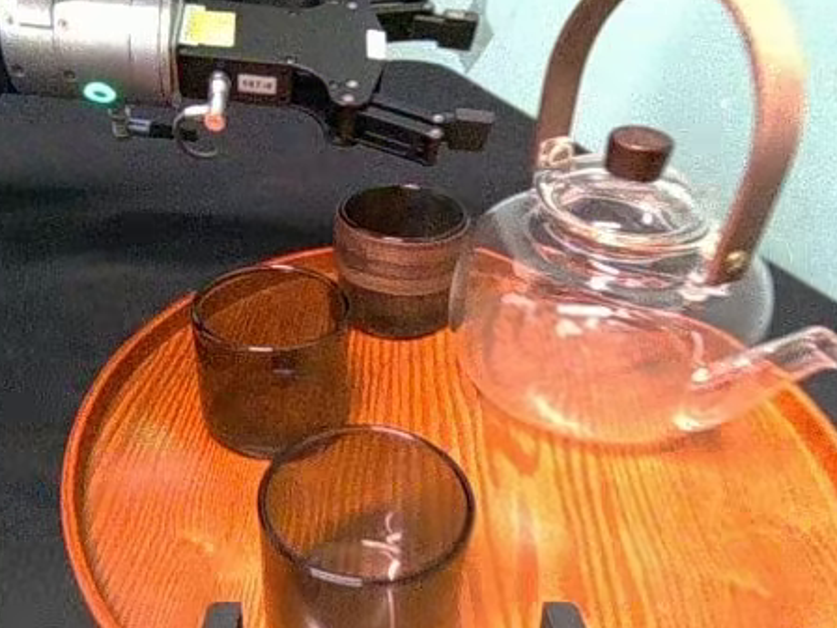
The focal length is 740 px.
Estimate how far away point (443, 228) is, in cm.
40.0
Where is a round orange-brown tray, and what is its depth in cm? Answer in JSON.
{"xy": [725, 565], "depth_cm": 28.1}
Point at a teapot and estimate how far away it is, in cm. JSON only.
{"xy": [610, 309], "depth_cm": 29.8}
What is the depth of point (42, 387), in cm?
35.7
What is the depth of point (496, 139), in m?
0.651
